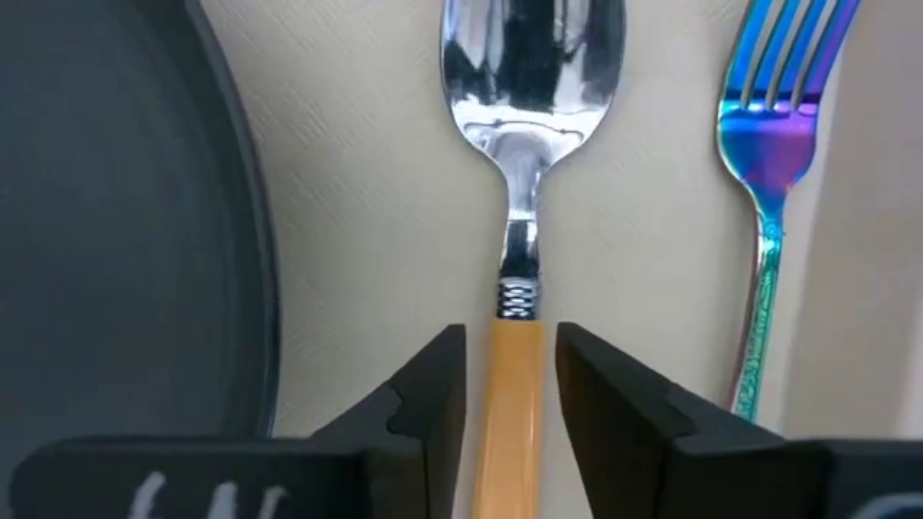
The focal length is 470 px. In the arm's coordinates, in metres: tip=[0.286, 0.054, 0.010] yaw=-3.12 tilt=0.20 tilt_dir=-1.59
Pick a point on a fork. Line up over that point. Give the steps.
Fork: pixel (769, 188)
Spot straight below the gripper: (503, 329)
Error right in the image ≈ 0.066 m
Error up in the image ≈ 0.036 m
Image right, in the arm's axes = (cos(yaw), sin(yaw)) = (cos(-3.12), sin(-3.12)) = (-1.000, -0.022)
Image up, in the arm's axes = (-sin(yaw), cos(yaw)) = (0.022, -1.000)
Move = error right × image right + error up × image up = 0.066 × (-1.000, -0.022) + 0.036 × (0.022, -1.000) = (-0.065, -0.037) m
Target = tip + move = (0.286, 0.054) + (-0.065, -0.037) = (0.221, 0.017) m
Length of the move = √((-0.065)² + (-0.037)²) = 0.075 m
Lined up before the move (within 0.02 m)? 0.075 ≥ 0.02, so no
